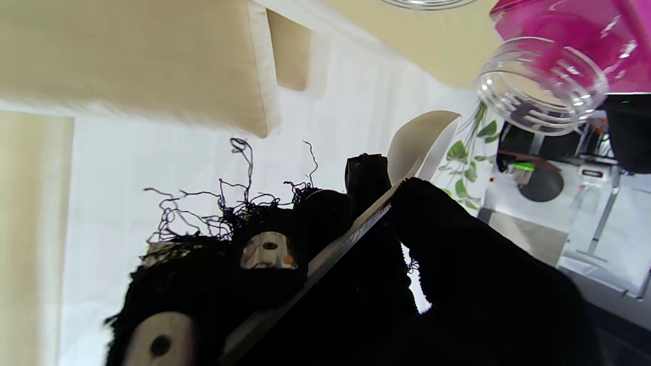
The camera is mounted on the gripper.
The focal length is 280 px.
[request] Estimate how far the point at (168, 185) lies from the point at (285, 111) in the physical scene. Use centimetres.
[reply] approx. 23.1 cm
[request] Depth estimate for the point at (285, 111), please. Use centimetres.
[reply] approx. 51.0 cm
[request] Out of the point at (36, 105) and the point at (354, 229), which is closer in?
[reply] the point at (354, 229)
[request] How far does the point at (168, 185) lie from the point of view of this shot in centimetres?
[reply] approx. 40.9 cm
